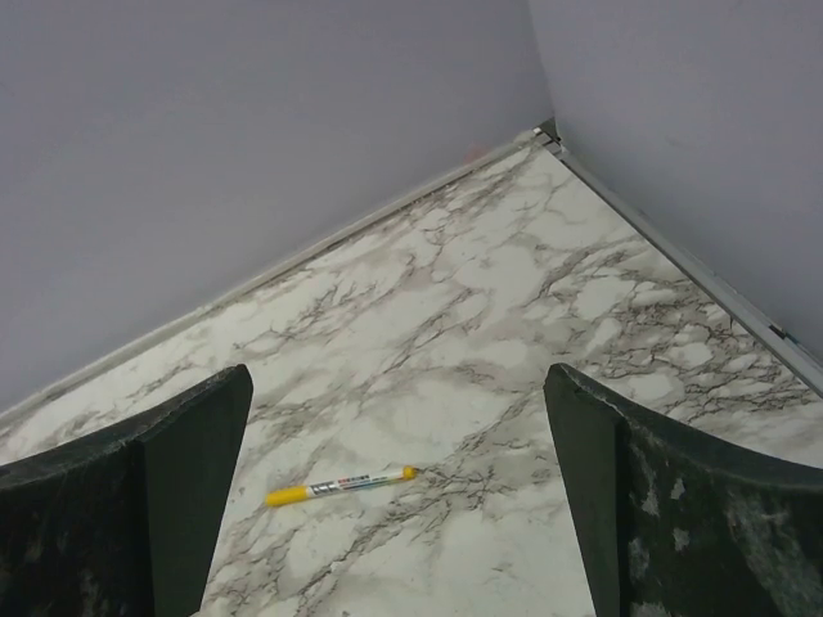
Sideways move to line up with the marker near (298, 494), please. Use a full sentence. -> I need to move sideways to line up with the marker near (298, 494), and the move is 97 mm left.
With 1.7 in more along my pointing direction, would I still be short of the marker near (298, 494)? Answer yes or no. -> Yes
